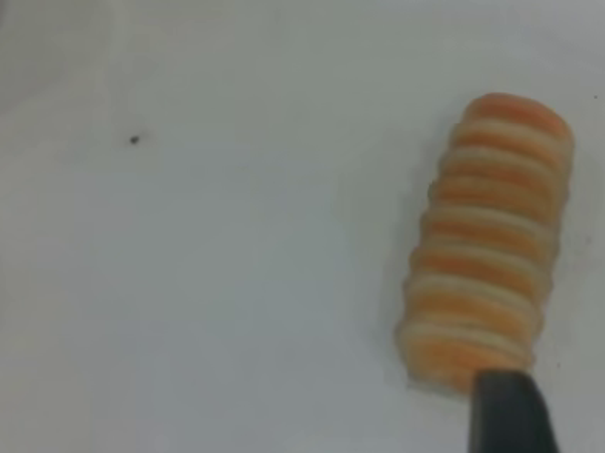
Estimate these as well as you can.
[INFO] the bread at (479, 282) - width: 6 centimeters.
